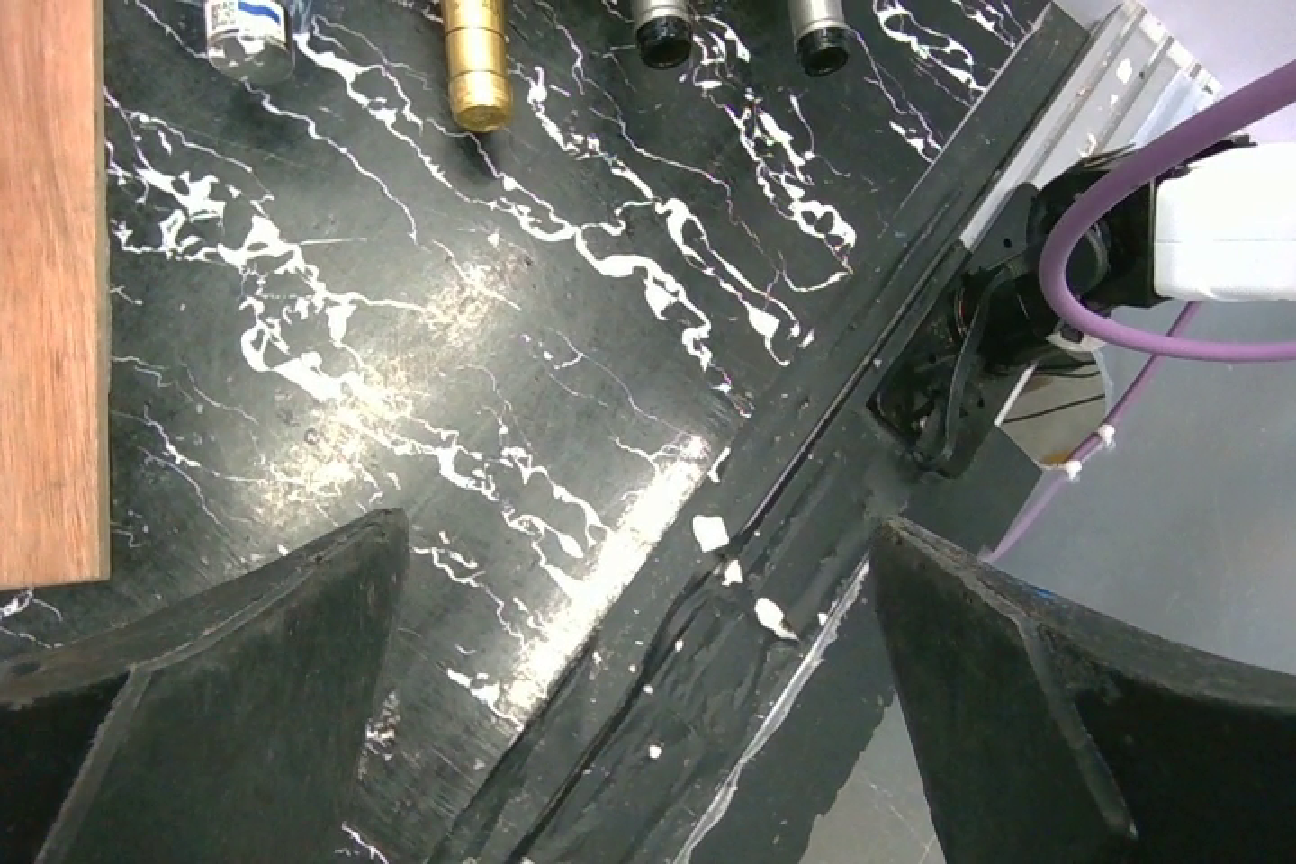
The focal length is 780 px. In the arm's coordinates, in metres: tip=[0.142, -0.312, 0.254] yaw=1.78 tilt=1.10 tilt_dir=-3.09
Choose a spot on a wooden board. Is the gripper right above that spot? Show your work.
Wooden board: pixel (2, 197)
Where the gripper would land: (496, 569)
Error right in the picture ≈ -0.216 m
Error up in the picture ≈ 0.150 m
Picture right, in the arm's axes = (cos(yaw), sin(yaw)) = (cos(1.78), sin(1.78)) = (-0.208, 0.978)
Picture up, in the arm's axes = (-sin(yaw), cos(yaw)) = (-0.978, -0.208)
Move = error right * picture right + error up * picture up = -0.216 * (-0.208, 0.978) + 0.150 * (-0.978, -0.208) = (-0.102, -0.242) m
New position = tip + move = (0.142, -0.312) + (-0.102, -0.242) = (0.040, -0.554) m
Length of the move = sqrt((-0.102)^2 + (-0.242)^2) = 0.263 m
Lined up (within 0.02 m)? 0.263 >= 0.02, so no
